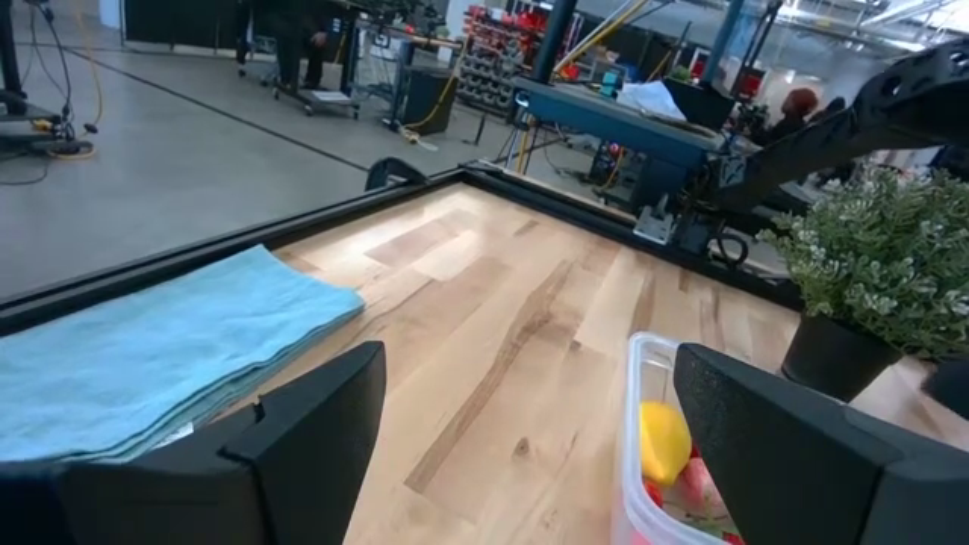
left-right and up-down from the gripper axis to the teal cloth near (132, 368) (cm): left by 21.8, then down by 9.1
the yellow lemon along-axis distance ahead of gripper (cm): 14.9
jaw alignment to the yellow lemon (cm): right by 9.6, then down by 14.1
forward gripper travel left to the teal cloth (cm): 15.1
